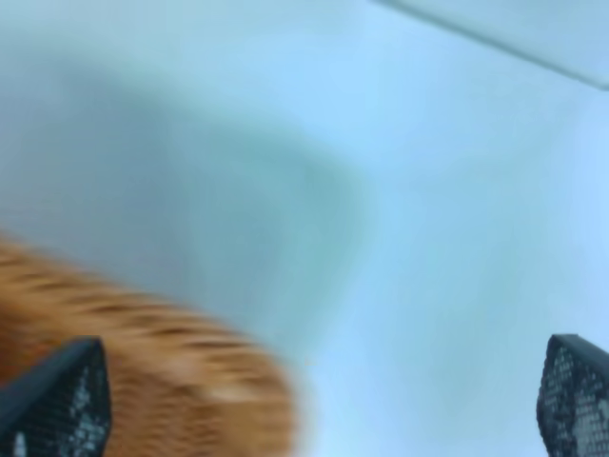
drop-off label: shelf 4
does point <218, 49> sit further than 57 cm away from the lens no
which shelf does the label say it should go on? shelf 4
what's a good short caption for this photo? blurry brown basket on a pale surface
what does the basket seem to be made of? it looks like it's made of woven wicker or something similar.
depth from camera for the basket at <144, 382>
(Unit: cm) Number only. 28.9
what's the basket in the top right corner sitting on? it's in the bottom left, on a pale surface
